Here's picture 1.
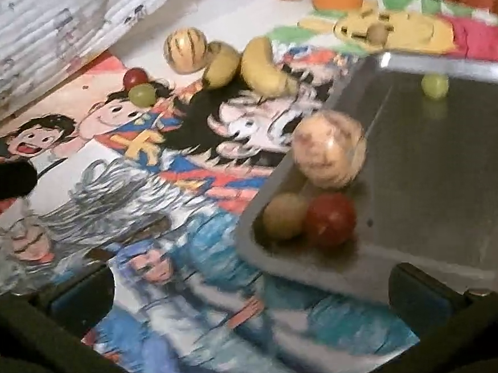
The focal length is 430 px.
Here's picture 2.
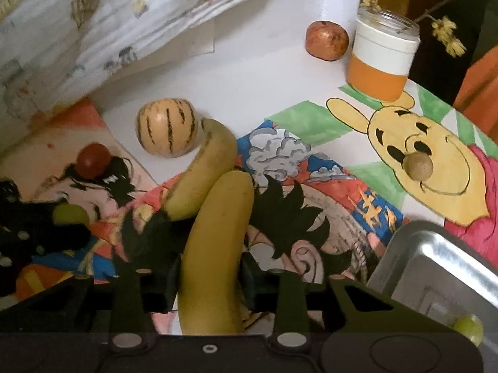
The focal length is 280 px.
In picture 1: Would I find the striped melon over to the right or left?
right
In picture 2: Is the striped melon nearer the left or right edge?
left
